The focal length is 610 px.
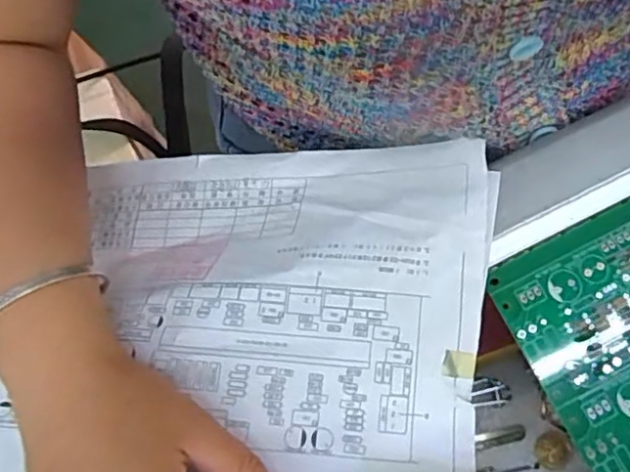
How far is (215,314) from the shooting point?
30.3 centimetres

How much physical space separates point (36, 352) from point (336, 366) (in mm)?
128

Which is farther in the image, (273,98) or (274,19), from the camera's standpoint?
(273,98)

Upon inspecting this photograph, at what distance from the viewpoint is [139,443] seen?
0.25 metres

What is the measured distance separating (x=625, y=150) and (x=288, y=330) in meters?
0.20

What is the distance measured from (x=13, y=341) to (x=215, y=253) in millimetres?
100

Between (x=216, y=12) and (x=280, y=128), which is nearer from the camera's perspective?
(x=216, y=12)

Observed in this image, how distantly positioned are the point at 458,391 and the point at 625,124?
0.17 meters

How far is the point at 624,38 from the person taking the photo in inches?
12.27

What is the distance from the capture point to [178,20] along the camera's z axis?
1.203ft

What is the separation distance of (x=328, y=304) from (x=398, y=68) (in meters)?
0.12

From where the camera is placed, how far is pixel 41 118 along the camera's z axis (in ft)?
1.07

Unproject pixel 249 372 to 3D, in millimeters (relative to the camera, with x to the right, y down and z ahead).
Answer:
(-29, 63, 293)

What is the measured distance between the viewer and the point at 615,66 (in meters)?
0.32

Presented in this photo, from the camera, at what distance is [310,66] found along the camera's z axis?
276 mm

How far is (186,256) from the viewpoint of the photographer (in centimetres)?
34.1

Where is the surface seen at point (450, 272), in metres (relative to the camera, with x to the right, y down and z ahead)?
(0.066, 0.017, 0.291)

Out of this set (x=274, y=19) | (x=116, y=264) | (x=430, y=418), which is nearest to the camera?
(x=274, y=19)

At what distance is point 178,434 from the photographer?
0.26 m

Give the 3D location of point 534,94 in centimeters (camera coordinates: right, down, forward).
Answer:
(11.8, -7.6, 31.0)

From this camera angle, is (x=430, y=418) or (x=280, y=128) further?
(x=280, y=128)

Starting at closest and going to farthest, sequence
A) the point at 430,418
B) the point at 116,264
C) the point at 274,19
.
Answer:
the point at 274,19, the point at 430,418, the point at 116,264

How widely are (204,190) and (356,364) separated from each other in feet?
0.46
